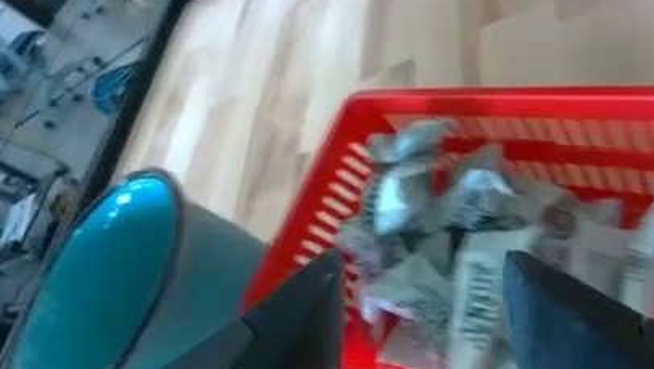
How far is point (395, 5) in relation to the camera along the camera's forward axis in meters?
0.36

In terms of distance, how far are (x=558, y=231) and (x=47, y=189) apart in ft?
12.68

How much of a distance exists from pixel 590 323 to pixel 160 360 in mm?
166

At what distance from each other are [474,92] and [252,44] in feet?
1.12

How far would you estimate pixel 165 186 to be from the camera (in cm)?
23.3

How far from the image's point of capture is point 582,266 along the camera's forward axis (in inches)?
6.44

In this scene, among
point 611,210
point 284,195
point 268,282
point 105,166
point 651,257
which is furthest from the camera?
point 105,166

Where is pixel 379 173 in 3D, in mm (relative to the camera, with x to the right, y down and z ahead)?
(23, -5, 226)

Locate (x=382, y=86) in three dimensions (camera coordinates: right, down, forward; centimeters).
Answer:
(3.6, -6.2, 32.9)

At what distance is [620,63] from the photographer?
0.22m

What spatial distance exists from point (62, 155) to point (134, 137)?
3.45 meters

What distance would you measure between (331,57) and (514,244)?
0.836 feet

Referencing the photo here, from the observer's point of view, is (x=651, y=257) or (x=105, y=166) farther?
(x=105, y=166)

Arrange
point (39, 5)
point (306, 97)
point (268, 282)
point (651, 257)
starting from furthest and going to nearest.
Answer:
point (39, 5) → point (306, 97) → point (268, 282) → point (651, 257)

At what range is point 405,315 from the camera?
0.648 ft

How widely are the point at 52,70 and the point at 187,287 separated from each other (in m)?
4.09

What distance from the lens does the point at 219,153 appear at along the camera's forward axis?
426mm

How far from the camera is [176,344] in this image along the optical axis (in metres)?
0.20

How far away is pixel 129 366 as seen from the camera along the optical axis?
7.48 inches

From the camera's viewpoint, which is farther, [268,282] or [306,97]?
[306,97]

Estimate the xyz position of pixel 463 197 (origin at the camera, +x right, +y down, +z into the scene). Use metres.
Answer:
(0.051, 0.005, 0.192)

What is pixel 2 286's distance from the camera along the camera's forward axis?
126.62 inches

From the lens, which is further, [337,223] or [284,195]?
[284,195]
